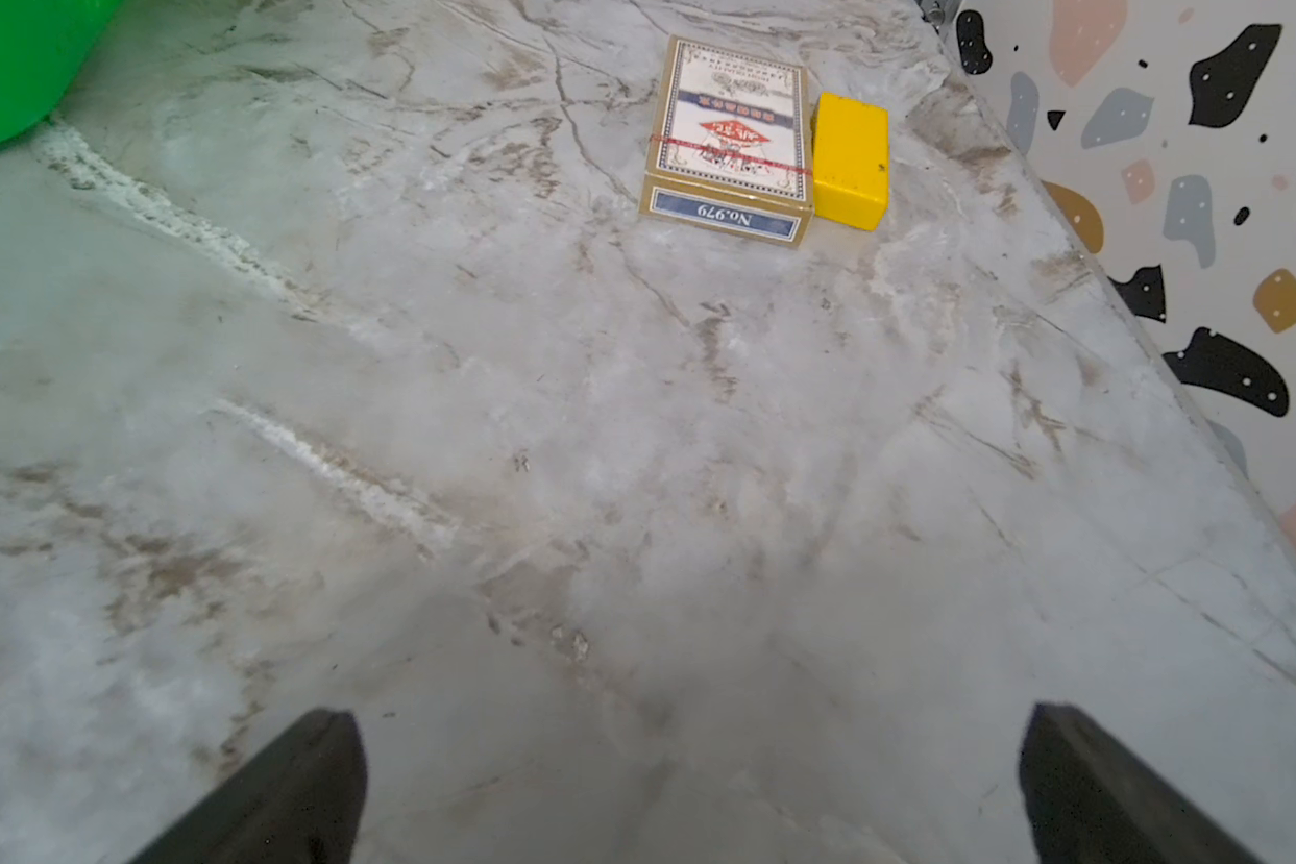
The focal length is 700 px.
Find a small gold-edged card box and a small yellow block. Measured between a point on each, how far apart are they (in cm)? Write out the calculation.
Small gold-edged card box: at (728, 145), depth ≈ 25.1 cm
Small yellow block: at (853, 145), depth ≈ 27.5 cm
Difference across the image ≈ 5.1 cm
Depth difference = 27.5 - 25.1 = 2.4 cm
Distance = √(difference across the image² + depth difference²) = √(5.1² + 2.4²) = 5.6 cm
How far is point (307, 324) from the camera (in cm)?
19.4
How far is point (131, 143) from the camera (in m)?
0.220
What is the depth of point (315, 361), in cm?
18.8
